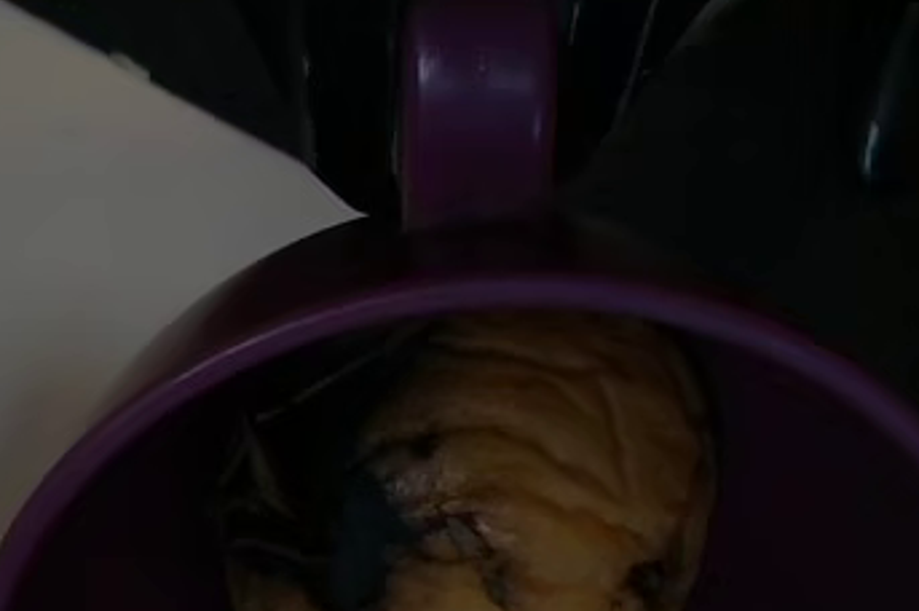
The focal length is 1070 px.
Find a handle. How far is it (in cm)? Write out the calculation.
Position in the image: (478, 127)
Edge pixels: (403, 58), (555, 58)
Size in the image = 555 − 403 = 152 px
Actual size ≈ 1.1 cm
Distance = focal length × actual size / size in the image = 1070 × 1.1 / 152 = 7.7 cm
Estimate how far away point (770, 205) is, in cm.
67.6
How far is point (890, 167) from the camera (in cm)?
66.9
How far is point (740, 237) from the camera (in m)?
0.678
